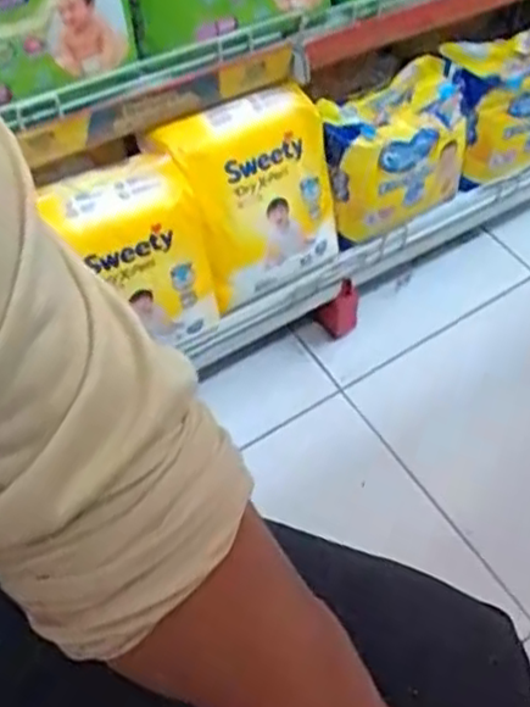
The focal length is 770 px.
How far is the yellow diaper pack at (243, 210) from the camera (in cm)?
92.9
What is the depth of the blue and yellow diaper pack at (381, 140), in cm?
103.6
